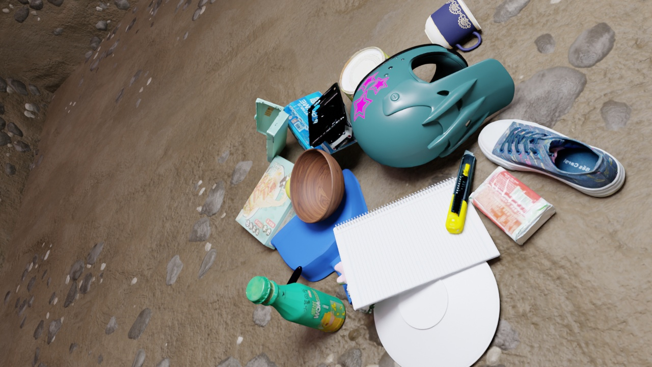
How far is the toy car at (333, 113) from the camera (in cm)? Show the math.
Edges: (334, 83), (334, 151)
Physical span parallel to the image plane ≈ 14.1 cm
Span in the image = 151 − 83 = 68 px
Focal length ≈ 470 px
Distance = focal length × physical span / span in the image = 470 × 14.1 / 68 = 97.5 cm
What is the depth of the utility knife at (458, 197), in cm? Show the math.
Edges: (469, 151), (453, 234)
Physical span parallel to the image plane ≈ 14.6 cm
Span in the image = √((469 − 453)² + (234 − 151)²) = 85 px
Distance = focal length × physical span / span in the image = 470 × 14.6 / 85 = 80.7 cm
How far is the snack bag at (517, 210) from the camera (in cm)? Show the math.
Edges: (484, 179), (539, 228)
Physical span parallel to the image plane ≈ 11.6 cm
Span in the image = √((539 − 484)² + (228 − 179)²) = 74 px
Distance = focal length × physical span / span in the image = 470 × 11.6 / 74 = 73.7 cm
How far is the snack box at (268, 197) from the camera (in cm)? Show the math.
Edges: (293, 163), (251, 234)
Physical span parallel to the image plane ≈ 19.7 cm
Span in the image = √((293 − 251)² + (234 − 163)²) = 82 px
Distance = focal length × physical span / span in the image = 470 × 19.7 / 82 = 112.9 cm
